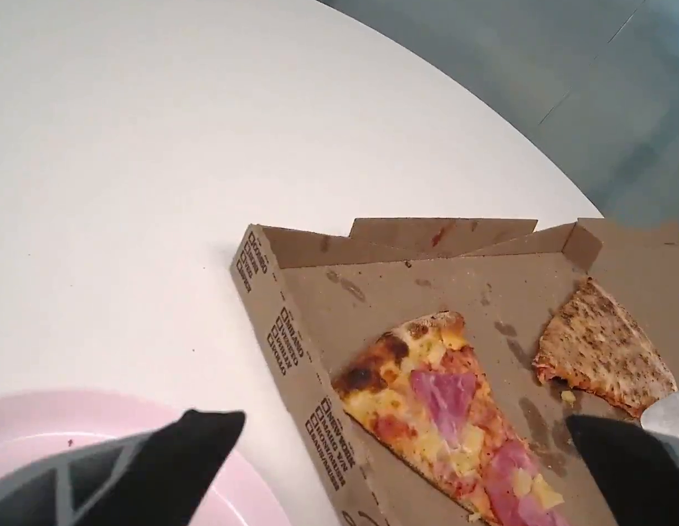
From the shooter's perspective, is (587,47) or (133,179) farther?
(587,47)

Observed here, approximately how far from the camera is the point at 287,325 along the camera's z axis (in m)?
0.293

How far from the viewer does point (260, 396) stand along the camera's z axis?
302mm

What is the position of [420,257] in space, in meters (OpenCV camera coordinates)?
(0.068, -0.005, 0.454)

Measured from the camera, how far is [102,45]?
17.48 inches

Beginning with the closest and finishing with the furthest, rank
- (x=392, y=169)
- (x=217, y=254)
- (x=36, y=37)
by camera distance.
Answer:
1. (x=217, y=254)
2. (x=36, y=37)
3. (x=392, y=169)

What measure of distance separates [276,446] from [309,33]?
53.3cm

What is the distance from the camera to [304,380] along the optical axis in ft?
0.923

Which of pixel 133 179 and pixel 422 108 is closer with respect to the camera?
pixel 133 179

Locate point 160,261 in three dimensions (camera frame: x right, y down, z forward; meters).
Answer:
(-0.109, -0.002, 0.332)

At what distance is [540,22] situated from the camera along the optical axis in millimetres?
869

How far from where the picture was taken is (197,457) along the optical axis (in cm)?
9.6

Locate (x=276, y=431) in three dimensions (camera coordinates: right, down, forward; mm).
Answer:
(-35, 91, 292)

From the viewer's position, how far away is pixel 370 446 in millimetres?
307

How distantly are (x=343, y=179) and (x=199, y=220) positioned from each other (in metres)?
0.158

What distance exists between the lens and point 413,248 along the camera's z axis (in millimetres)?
441

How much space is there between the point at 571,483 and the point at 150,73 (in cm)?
46.1

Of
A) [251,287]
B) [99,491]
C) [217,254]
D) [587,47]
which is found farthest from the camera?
[587,47]

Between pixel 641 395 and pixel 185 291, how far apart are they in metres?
0.406

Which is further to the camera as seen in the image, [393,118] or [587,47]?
[587,47]

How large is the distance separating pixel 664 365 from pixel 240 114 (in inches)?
18.84

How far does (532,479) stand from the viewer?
330 millimetres

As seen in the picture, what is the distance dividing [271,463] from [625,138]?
103.9cm
